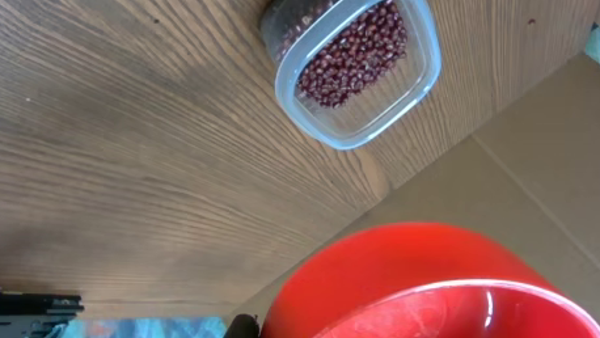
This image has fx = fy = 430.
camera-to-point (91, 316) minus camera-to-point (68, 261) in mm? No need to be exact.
125

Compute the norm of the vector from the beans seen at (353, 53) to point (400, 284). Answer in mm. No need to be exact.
287

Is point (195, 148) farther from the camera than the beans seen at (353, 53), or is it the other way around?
point (195, 148)

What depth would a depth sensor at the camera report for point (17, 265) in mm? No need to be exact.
393

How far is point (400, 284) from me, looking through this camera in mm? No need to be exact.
72

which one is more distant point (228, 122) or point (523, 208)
point (523, 208)

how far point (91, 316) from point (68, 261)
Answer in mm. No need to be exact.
168

